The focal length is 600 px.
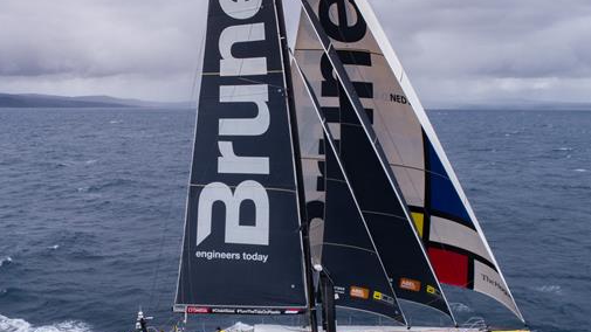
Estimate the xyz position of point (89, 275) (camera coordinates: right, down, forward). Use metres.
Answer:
(-12.32, 6.55, 34.57)

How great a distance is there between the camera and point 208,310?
21320mm

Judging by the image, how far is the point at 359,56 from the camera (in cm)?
2059

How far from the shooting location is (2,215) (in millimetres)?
49517

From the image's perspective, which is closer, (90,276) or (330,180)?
(330,180)

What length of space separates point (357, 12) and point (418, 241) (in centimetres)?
788

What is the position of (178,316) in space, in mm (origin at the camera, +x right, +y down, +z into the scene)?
(-5858, 7532, 29307)

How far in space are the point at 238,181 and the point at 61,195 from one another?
4465 centimetres

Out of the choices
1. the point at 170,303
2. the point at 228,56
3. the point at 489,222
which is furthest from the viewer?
the point at 489,222

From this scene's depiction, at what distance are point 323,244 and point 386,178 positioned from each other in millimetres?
3307

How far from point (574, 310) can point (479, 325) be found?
36.9ft

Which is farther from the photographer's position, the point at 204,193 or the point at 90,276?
the point at 90,276

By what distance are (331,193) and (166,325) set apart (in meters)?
12.0

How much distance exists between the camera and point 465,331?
21.0 metres

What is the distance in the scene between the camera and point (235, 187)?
2045 cm

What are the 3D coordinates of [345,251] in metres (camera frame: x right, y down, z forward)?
(1.73, 3.01, 21.13)

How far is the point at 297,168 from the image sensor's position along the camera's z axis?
65.4ft

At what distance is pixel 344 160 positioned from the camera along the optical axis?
68.4 feet

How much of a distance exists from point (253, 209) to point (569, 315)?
18659 mm

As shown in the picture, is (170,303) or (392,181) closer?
(392,181)

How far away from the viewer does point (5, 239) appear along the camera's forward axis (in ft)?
138

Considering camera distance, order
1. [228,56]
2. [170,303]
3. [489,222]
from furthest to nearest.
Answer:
1. [489,222]
2. [170,303]
3. [228,56]

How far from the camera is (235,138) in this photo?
20.1 m
